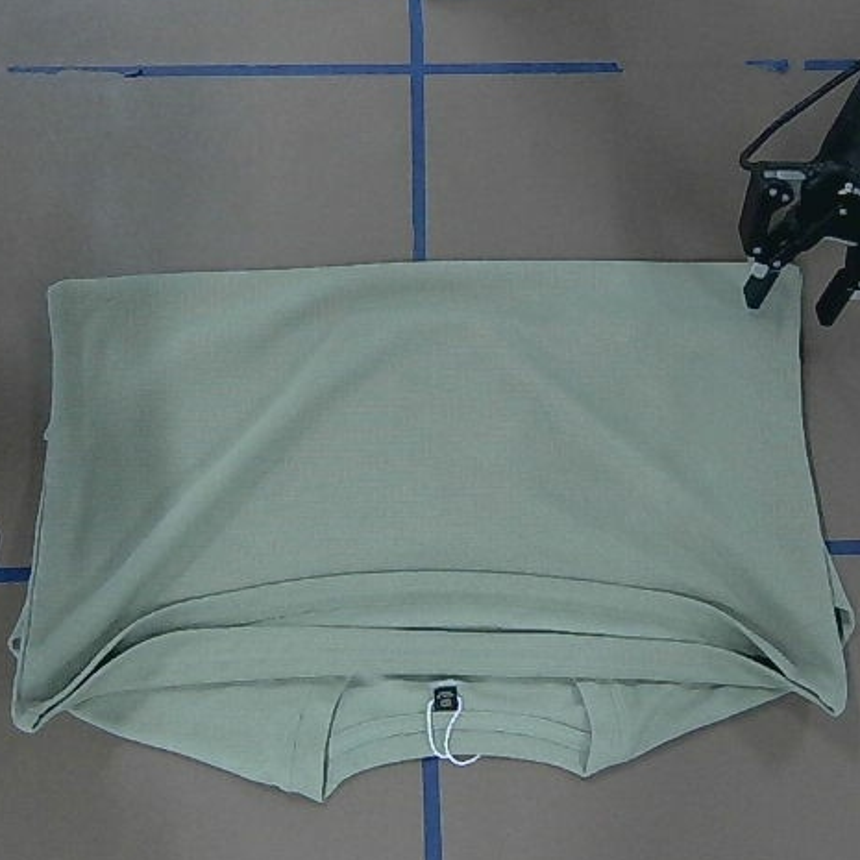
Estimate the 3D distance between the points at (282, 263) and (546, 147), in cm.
22.0
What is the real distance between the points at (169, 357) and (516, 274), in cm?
24.8
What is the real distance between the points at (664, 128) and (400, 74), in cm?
21.0
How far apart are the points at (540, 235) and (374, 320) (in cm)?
14.3
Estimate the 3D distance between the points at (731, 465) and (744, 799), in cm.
21.3
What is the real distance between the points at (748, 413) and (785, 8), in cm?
37.7
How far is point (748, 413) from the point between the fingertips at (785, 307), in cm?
8.7
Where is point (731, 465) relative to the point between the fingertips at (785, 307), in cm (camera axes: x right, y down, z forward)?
-4.6, 10.8, -4.7
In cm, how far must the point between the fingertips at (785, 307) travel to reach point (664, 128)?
18.1
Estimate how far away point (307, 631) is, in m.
0.80
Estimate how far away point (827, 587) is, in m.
0.82
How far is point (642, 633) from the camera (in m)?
0.79
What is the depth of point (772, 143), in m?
0.97
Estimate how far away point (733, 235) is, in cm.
95.2
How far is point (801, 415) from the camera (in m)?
0.87
